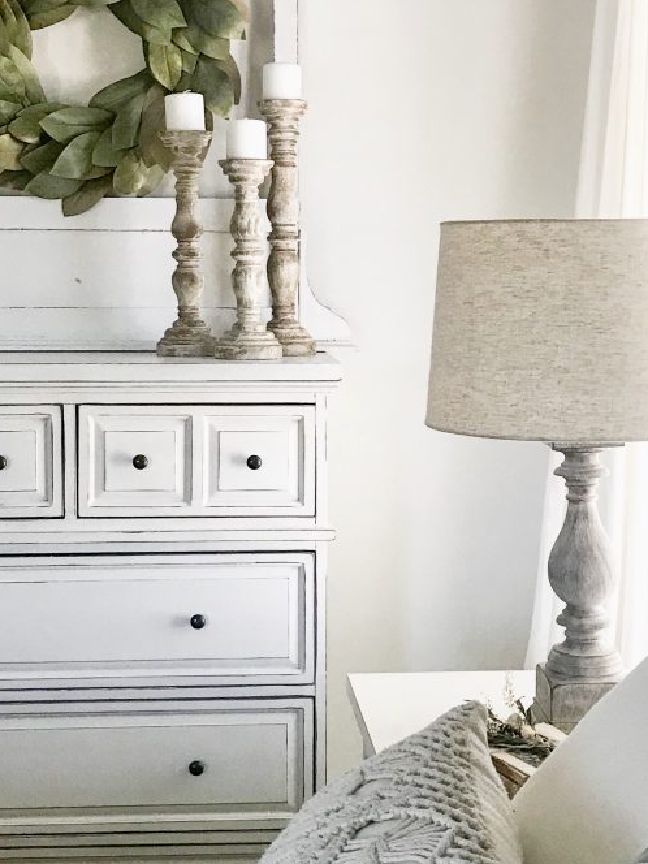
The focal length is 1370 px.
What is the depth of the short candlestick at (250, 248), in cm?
250.4
